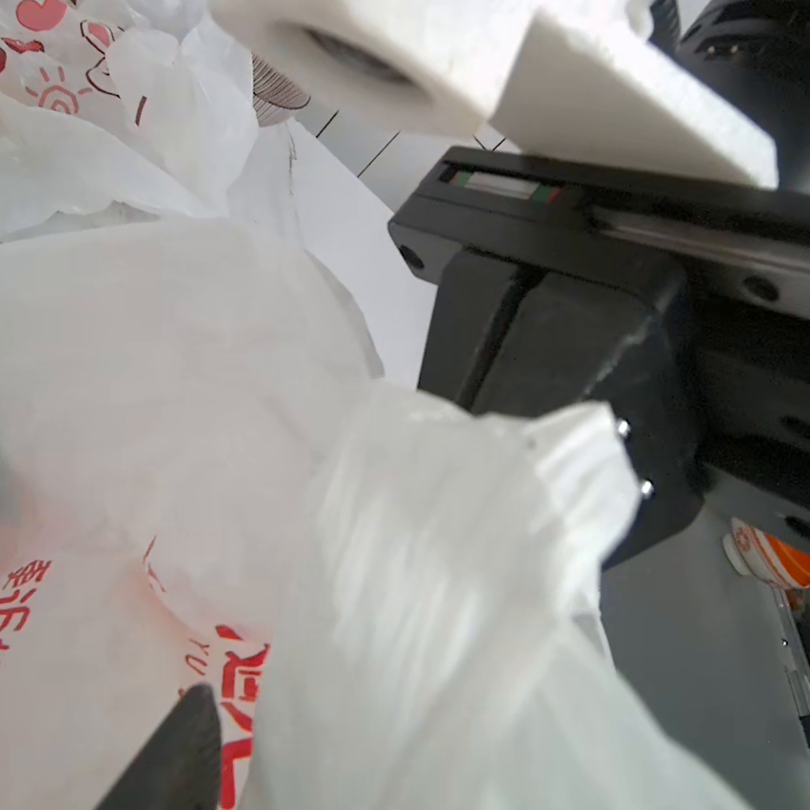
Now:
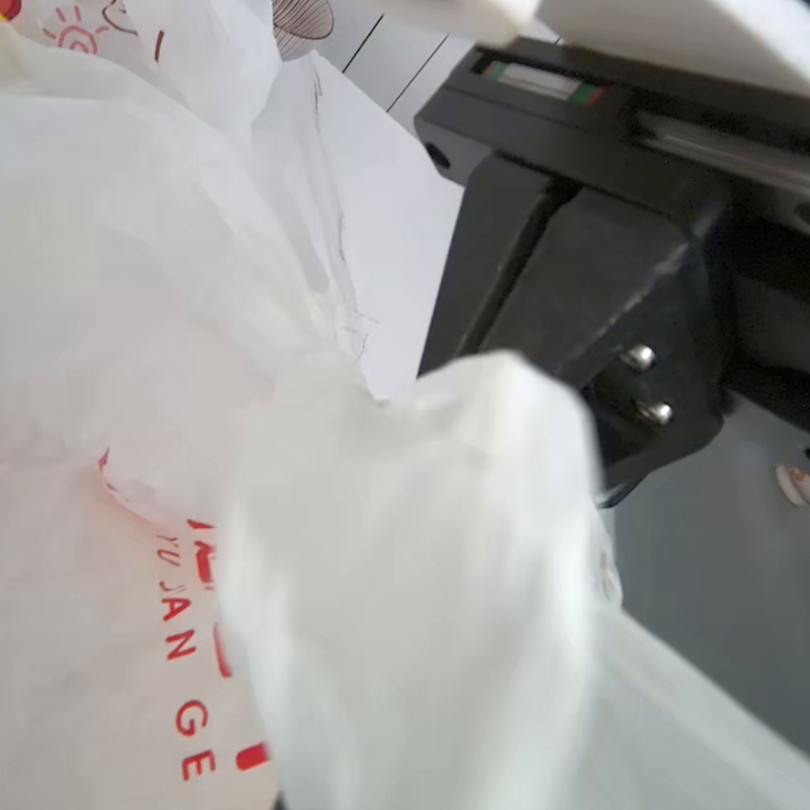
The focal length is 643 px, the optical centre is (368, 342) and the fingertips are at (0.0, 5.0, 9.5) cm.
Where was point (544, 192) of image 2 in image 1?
[513, 279]
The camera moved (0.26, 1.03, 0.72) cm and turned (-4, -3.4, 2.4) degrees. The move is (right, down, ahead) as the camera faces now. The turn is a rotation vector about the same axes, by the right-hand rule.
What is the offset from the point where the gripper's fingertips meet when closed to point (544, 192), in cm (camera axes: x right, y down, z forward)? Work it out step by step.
Same point in image 1: (513, 279)
Lens distortion: small, but non-square pixels can throw off triangulation
Depth ≈ 12.0 cm
Right of the camera ≈ 3.3 cm
Down from the camera ≈ -2.6 cm
Offset = (right, down, depth) - fingertips = (3.3, -2.6, 12.0) - (0.0, 5.0, 9.5) = (3.3, -7.6, 2.5) cm
Would the fingertips close on that exact spot? no
